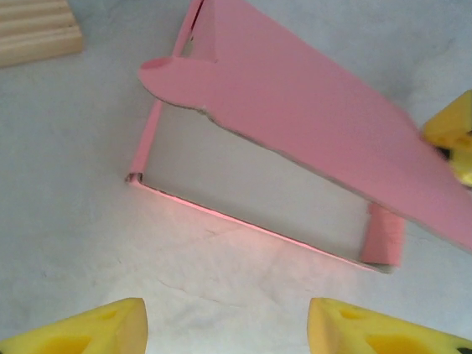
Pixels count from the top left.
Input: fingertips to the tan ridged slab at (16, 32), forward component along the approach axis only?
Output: 11.5 cm
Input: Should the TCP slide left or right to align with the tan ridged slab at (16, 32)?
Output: Left
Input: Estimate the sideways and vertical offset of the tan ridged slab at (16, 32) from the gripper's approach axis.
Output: 10.5 cm to the left / 7.2 cm up
